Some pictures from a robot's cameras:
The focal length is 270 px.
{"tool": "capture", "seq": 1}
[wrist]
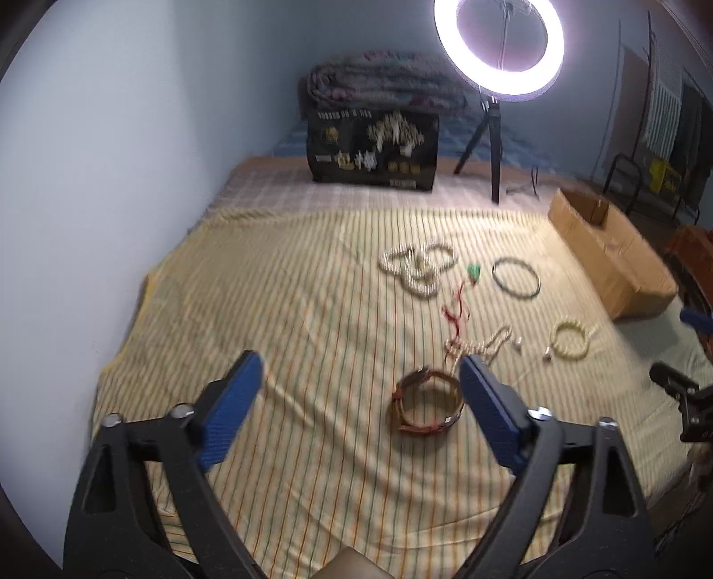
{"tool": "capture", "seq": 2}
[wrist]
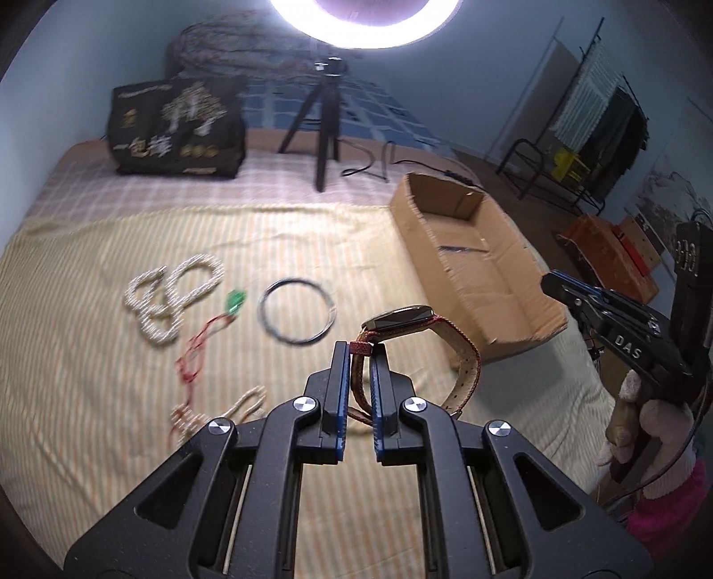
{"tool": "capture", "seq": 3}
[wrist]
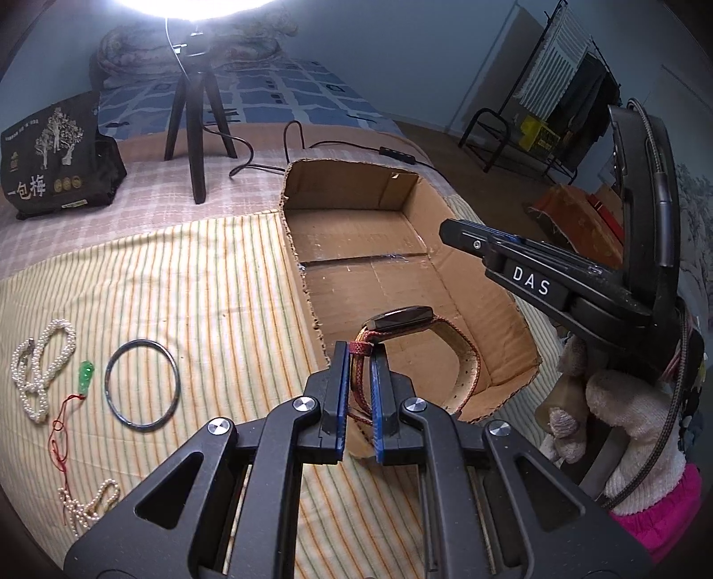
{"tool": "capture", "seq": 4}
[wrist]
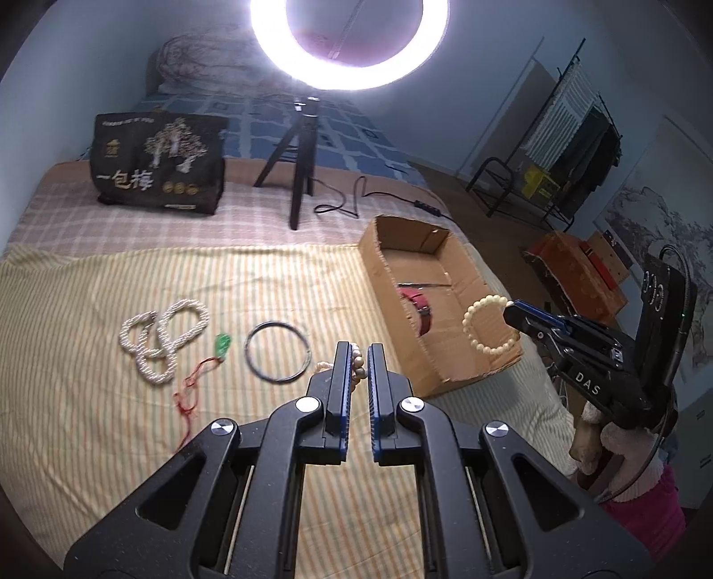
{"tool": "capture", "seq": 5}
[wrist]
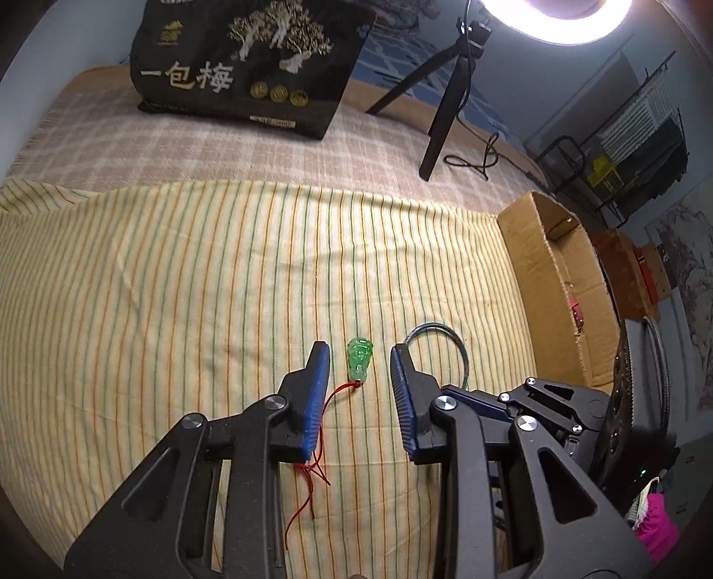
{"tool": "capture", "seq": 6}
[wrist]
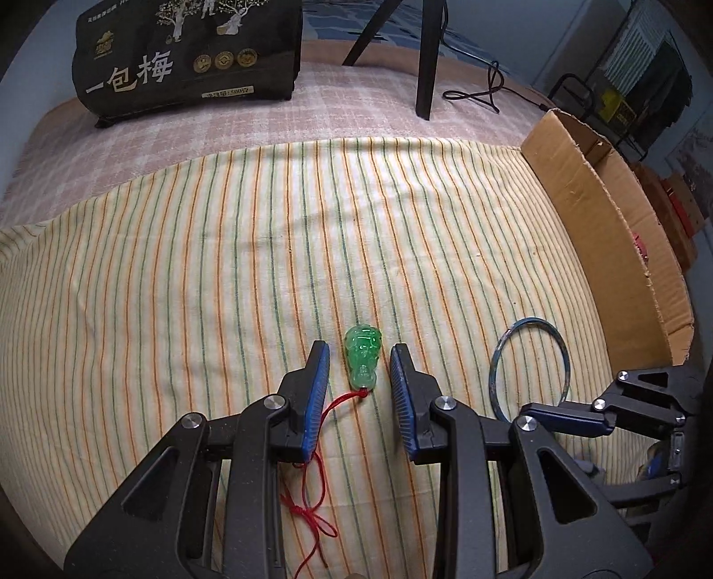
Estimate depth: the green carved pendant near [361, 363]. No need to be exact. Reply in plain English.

The green carved pendant near [361, 363] sits about 12 centimeters away.

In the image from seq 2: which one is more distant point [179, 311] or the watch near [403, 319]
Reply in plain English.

That would be point [179, 311].

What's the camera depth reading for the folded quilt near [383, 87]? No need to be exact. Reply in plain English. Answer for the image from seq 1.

About 96 centimeters from the camera.

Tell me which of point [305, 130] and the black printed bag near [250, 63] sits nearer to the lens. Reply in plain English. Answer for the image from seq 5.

The black printed bag near [250, 63], it seems.

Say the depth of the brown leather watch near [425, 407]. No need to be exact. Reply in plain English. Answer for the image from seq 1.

Its depth is about 21 centimeters.

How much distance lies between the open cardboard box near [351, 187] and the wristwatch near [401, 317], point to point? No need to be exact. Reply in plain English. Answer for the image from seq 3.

Looks like 22 centimeters.

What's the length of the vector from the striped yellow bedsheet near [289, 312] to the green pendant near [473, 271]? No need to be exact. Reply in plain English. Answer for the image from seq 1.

22 centimeters or so.

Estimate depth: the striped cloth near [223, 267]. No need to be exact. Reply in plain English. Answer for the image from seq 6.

Maybe 13 centimeters.

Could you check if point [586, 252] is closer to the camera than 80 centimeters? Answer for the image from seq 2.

No

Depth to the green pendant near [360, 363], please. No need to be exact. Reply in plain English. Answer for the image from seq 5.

It's roughly 17 centimeters from the lens.

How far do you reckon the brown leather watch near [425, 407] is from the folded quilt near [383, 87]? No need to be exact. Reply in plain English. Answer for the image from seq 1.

About 121 centimeters apart.

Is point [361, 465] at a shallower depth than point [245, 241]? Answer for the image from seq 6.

Yes

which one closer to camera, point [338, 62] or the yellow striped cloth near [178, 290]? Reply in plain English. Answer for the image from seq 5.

Should be the yellow striped cloth near [178, 290].

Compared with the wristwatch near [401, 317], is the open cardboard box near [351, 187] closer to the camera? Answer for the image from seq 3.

No

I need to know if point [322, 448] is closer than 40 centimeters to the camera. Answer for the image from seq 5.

Yes

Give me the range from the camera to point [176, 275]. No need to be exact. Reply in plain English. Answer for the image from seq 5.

I'd estimate 15 centimeters.

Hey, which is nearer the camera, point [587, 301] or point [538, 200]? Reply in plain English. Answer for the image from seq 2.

It looks like point [587, 301] is nearer.

